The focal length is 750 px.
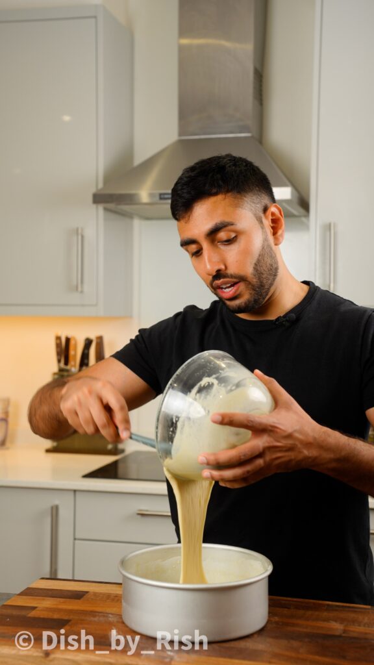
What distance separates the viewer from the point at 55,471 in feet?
8.41

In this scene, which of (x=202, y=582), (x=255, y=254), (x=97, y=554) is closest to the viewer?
(x=202, y=582)

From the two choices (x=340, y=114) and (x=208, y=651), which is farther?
(x=340, y=114)

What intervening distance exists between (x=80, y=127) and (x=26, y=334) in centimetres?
90

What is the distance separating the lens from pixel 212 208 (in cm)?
148

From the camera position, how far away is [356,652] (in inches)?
38.4

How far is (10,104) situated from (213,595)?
2255 mm

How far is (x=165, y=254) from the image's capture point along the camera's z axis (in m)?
2.99

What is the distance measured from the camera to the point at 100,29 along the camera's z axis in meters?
2.67

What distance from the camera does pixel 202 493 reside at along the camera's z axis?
46.2 inches

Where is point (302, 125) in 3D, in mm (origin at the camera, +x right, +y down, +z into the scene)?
(433, -776, 2820)

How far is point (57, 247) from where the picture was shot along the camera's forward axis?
273 cm

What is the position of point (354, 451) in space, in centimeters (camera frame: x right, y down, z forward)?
(27, 19, 120)

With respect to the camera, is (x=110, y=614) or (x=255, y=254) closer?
(x=110, y=614)

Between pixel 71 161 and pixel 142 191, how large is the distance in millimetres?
335

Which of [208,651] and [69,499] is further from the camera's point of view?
[69,499]

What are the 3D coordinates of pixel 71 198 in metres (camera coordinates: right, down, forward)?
(-0.42, -0.49, 2.72)

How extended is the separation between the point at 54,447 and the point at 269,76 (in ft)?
5.39

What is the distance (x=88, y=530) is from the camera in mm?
2410

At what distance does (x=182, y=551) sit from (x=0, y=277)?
6.12ft

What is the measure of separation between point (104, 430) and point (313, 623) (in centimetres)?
43

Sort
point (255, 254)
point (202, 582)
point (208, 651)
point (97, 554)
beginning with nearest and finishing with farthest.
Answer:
point (208, 651)
point (202, 582)
point (255, 254)
point (97, 554)

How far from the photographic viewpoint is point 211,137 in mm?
2672
